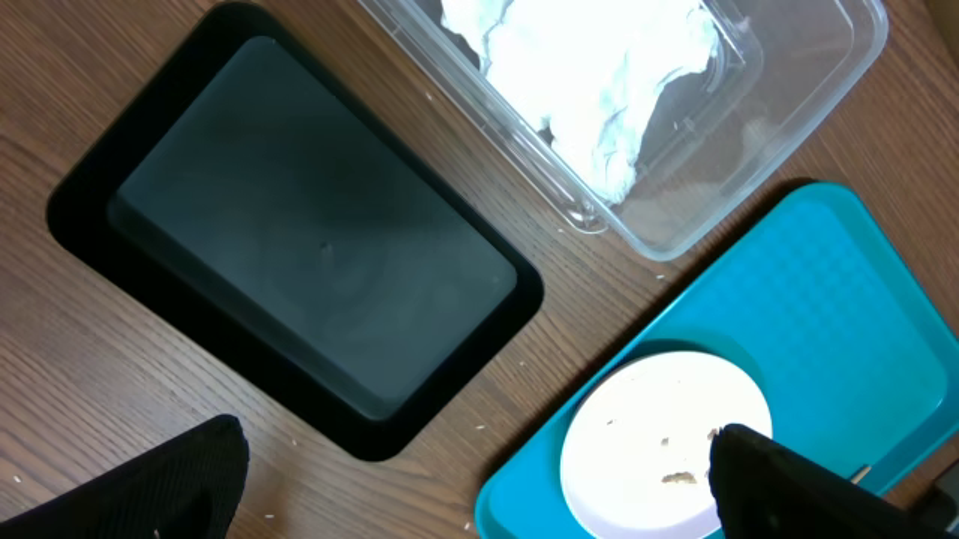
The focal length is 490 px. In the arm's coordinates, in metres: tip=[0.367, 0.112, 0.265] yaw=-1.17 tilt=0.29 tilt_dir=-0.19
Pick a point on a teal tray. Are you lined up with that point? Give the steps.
Teal tray: at (811, 307)
Where the gripper would land: (419, 241)
Gap right in the picture ~ 0.334 m
Gap up in the picture ~ -0.061 m
Picture right, in the arm's axes = (cos(yaw), sin(yaw)) = (cos(-1.17), sin(-1.17)) = (0.390, -0.921)
Picture up, in the arm's axes = (-sin(yaw), cos(yaw)) = (0.921, 0.390)
Move = gap right * picture right + gap up * picture up = 0.334 * (0.390, -0.921) + (-0.061) * (0.921, 0.390) = (0.074, -0.331) m
New position = tip + move = (0.367, 0.112) + (0.074, -0.331) = (0.441, -0.219) m
Distance to move = sqrt(0.074**2 + (-0.331)**2) = 0.339 m
Lined up (within 0.02 m)? 0.339 >= 0.02, so no
